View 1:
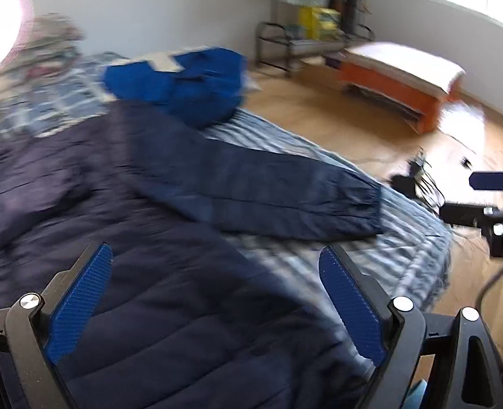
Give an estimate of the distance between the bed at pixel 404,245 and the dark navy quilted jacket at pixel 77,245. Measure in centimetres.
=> 45.0 cm
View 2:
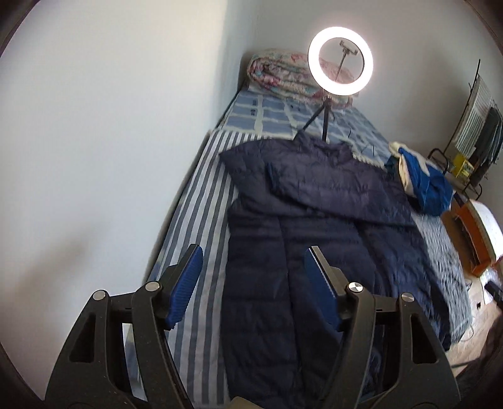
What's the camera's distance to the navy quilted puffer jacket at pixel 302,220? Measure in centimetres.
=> 39.1 cm
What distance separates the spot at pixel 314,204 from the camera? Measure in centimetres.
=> 42.5 cm
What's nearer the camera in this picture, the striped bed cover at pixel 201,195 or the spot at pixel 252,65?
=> the striped bed cover at pixel 201,195
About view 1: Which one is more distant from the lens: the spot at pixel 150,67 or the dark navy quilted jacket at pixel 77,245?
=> the spot at pixel 150,67
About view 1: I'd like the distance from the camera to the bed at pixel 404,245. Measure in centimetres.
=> 35.8 cm
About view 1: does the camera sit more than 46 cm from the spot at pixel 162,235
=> no
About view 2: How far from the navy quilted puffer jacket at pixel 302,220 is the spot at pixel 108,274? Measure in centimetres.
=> 35.8 cm
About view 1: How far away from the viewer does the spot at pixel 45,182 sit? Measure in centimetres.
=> 38.1 cm
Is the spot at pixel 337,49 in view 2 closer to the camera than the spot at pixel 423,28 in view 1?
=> yes
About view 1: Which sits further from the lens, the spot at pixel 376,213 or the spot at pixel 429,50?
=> the spot at pixel 429,50
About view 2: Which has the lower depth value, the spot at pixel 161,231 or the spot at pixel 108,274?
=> the spot at pixel 108,274
